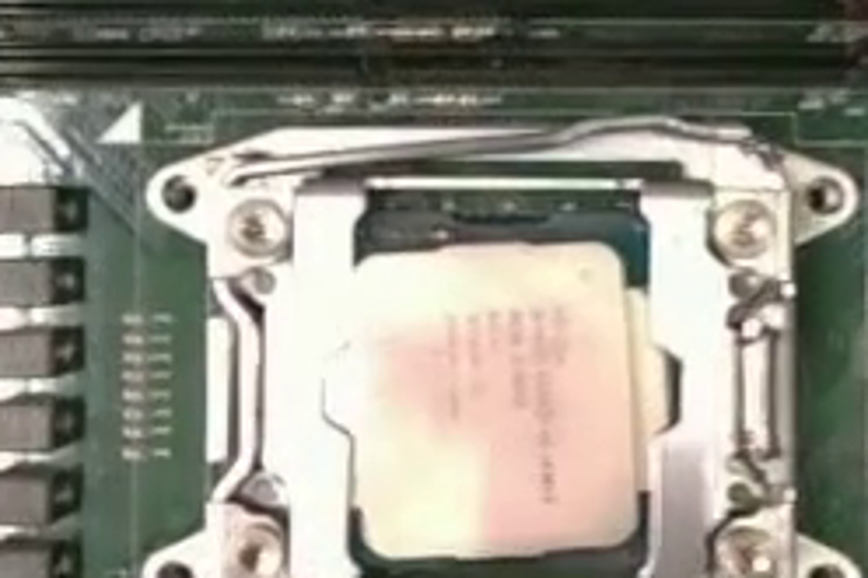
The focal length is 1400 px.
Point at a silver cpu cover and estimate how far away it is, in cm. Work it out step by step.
Pixel: (726, 369)
Edge pixels: (211, 388), (792, 388)
Size in the image = 792 - 211 = 581 px
Actual size: about 8.2 cm
Distance from the camera = focal length * actual size / size in the image = 1400 * 8.2 / 581 = 19.8 cm
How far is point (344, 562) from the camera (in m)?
0.19
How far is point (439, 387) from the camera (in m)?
0.19
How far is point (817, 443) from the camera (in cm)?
20.2
